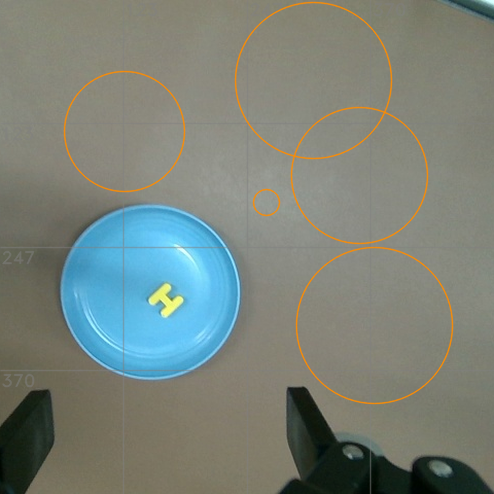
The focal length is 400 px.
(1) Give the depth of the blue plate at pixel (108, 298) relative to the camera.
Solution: I'd estimate 0.453 meters.
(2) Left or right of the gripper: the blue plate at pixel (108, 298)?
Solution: The answer is left.
